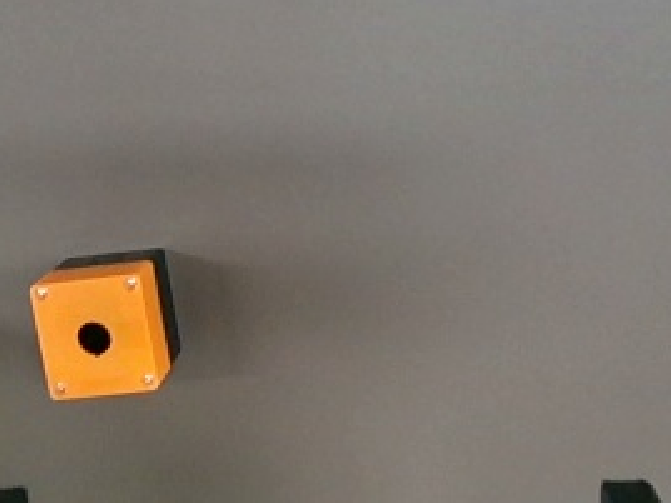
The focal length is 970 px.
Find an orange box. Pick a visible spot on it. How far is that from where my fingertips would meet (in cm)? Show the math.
Where the fingertips would meet: pixel (317, 501), depth ≈ 16.4 cm
Orange box: pixel (106, 306), depth ≈ 61.4 cm
Forward = object depth − fingertip depth = 61.4 − 16.4 = 45.0 cm
Right of the fingertips ≈ -16.4 cm
Down from the fingertips ≈ 4.0 cm
Straight-line distance = √(forward² + right² + down²) = √(45.0² + (-16.4)² + 4.0²) = 48.1 cm
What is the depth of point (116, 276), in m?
0.615
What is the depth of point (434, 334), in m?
0.674
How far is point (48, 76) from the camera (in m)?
0.654
